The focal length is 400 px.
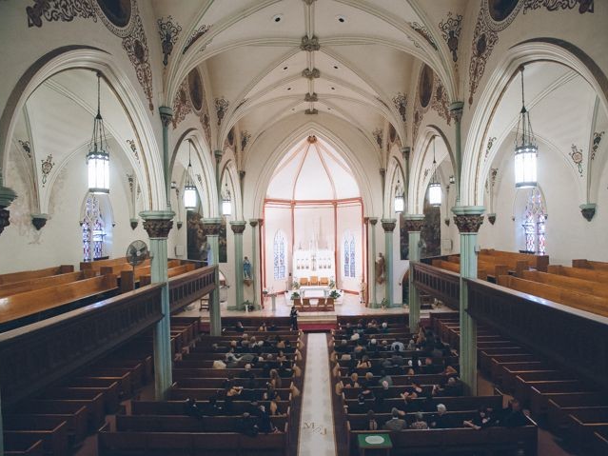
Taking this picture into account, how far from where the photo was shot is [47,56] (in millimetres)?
6346

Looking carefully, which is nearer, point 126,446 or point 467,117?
point 126,446

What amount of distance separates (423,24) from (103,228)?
55.6 ft

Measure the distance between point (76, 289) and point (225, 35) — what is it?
830cm

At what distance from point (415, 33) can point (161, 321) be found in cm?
1076

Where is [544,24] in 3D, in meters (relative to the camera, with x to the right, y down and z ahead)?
(4.26, -3.60, 6.98)

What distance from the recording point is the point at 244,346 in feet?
46.9

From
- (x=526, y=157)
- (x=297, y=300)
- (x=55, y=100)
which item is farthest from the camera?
(x=297, y=300)

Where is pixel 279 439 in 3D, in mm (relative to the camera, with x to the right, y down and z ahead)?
(-499, 4296, 8137)

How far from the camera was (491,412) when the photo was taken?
852cm

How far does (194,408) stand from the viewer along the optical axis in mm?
8849

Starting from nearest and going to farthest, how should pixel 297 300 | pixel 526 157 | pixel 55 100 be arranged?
pixel 526 157 → pixel 55 100 → pixel 297 300

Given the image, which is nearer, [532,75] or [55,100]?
[532,75]

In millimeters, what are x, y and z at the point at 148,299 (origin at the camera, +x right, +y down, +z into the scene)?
(-4028, 1856, 10476)

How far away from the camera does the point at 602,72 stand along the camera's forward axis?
18.4 ft

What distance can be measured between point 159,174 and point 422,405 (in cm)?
897

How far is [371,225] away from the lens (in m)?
23.8

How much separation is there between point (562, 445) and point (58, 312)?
11.3 m

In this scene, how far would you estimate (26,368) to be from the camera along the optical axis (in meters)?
6.02

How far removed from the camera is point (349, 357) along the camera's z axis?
1301 centimetres

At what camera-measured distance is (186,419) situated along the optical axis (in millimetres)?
8837

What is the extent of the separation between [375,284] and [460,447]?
15.6 m

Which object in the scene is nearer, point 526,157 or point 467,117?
point 526,157
